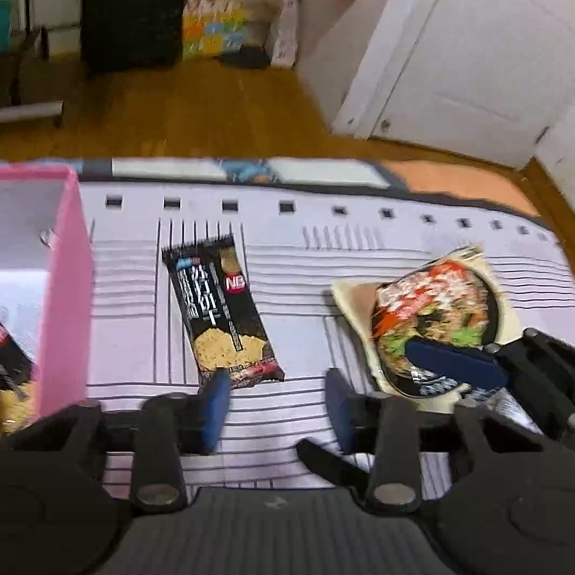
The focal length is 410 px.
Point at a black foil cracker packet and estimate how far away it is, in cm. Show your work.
Location: (220, 312)
Opposite edges: (184, 327), (254, 303)
Size in the image = sqrt((254 - 184)^2 + (327 - 303)^2) = 74 px
Actual size: about 5.3 cm
Distance = focal length * actual size / size in the image = 410 * 5.3 / 74 = 29.4 cm
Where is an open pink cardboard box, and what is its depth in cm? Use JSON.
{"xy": [74, 274], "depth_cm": 22.2}
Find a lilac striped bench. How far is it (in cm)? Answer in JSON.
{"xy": [376, 252], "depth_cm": 37.4}
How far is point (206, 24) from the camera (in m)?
1.25
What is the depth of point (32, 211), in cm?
23.7
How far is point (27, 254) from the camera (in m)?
0.27
